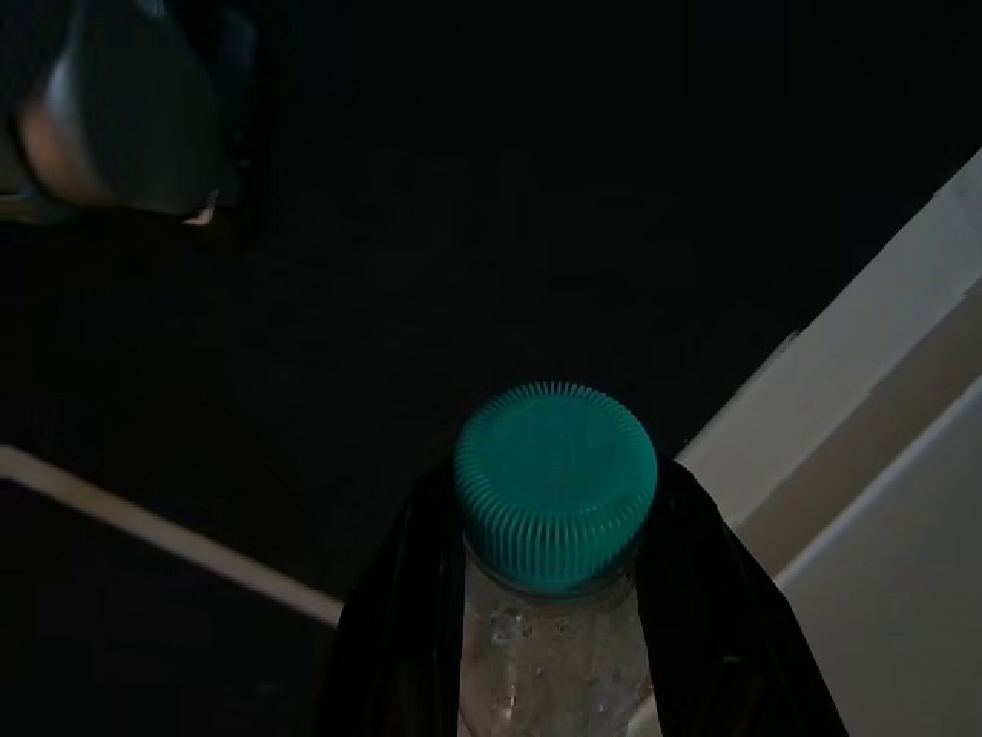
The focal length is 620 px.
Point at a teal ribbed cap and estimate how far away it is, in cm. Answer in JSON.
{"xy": [554, 461], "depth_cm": 8.4}
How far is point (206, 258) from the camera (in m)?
0.504
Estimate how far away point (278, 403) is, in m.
0.567
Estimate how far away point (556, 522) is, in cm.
7.8
